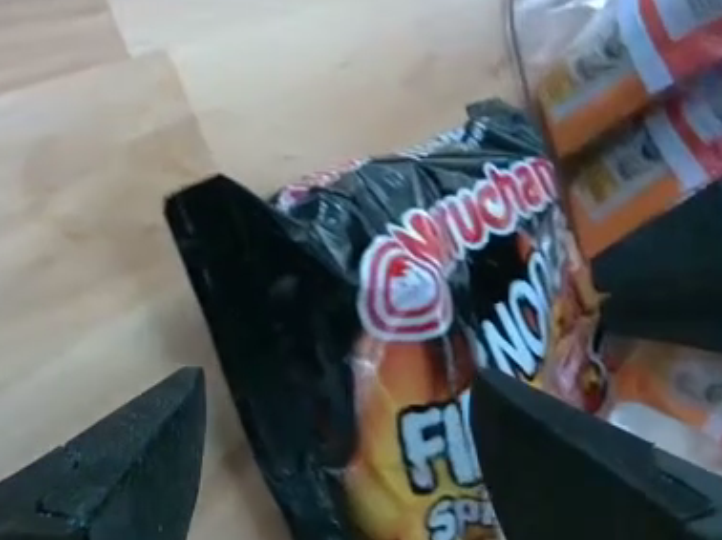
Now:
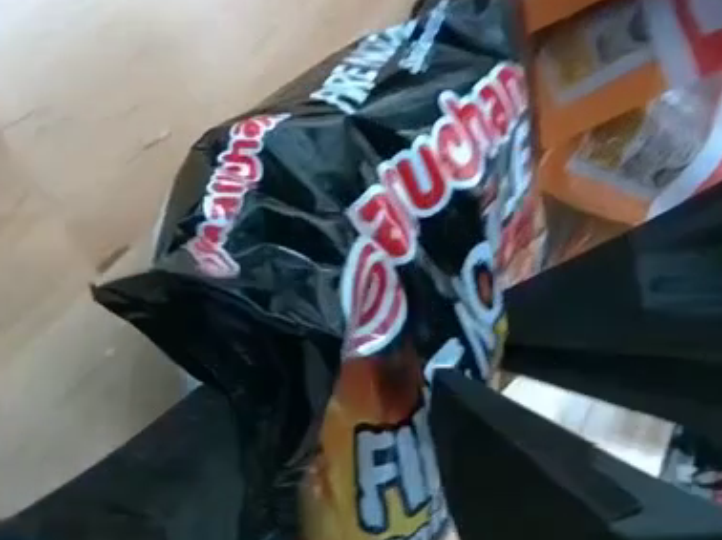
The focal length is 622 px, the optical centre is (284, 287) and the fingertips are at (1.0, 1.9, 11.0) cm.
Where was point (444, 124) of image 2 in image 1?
[484, 185]
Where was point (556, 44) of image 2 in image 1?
[584, 175]
